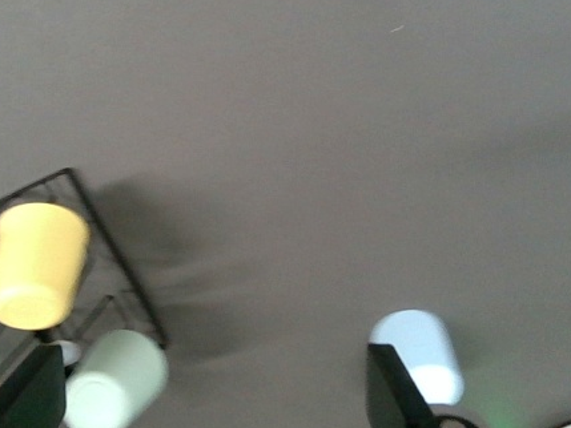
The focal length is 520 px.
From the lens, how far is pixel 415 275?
0.568 meters

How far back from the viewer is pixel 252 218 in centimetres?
53.1

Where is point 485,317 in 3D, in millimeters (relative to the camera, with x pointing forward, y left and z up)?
(593, -218, -112)

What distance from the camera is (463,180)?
0.528 metres

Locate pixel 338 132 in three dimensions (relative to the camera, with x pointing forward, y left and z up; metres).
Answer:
(0.500, -0.051, 0.080)

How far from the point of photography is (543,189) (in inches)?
21.15

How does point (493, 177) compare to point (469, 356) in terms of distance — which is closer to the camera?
point (493, 177)

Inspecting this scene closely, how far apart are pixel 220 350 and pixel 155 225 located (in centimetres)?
16.8

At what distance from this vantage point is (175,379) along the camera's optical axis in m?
0.603

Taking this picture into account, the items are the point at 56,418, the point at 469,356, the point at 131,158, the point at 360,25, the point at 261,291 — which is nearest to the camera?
the point at 56,418

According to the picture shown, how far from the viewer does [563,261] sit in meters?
0.571

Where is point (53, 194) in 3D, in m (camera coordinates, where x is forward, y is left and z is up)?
(0.506, 0.236, 0.019)

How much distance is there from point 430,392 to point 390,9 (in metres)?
0.359

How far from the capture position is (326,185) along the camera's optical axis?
1.709ft

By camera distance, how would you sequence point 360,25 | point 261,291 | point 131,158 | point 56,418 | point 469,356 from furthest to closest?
point 469,356
point 261,291
point 131,158
point 360,25
point 56,418

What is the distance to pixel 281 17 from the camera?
0.455 meters

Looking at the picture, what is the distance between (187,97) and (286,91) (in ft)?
0.311

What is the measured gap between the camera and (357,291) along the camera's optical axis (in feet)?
1.873

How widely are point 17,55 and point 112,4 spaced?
0.103 m

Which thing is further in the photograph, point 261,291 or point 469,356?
point 469,356

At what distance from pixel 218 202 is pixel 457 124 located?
244 mm

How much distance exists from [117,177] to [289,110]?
18.3cm

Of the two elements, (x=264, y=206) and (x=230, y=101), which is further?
(x=264, y=206)
